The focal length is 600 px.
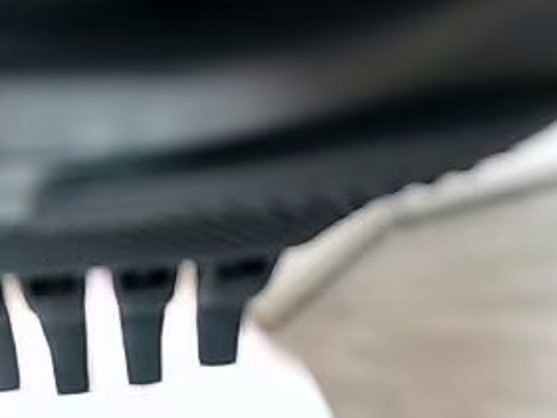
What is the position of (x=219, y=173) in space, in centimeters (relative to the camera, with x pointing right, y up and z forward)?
(-0.6, 0.4, 6.3)

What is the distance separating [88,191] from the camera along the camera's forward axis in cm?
5.9

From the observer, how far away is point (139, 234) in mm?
73

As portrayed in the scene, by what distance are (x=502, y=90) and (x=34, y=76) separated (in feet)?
0.149

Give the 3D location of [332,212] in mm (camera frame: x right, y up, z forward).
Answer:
(6, -1, 78)

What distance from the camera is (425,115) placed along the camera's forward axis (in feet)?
0.216

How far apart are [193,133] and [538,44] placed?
34mm

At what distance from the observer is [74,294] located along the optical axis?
0.099 m

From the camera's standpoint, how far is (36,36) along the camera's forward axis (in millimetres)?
49

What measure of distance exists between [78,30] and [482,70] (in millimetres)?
39

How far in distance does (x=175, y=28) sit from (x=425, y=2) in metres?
0.022

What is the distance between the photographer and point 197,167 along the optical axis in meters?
0.061

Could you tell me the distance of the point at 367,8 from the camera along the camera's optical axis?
58 millimetres

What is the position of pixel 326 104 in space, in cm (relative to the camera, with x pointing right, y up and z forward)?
(0.4, 1.0, 6.1)

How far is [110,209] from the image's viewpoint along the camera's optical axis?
6.3cm

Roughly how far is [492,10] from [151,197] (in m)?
0.035

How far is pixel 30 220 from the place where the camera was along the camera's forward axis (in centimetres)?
6.1

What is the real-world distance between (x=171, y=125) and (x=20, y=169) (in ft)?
0.049
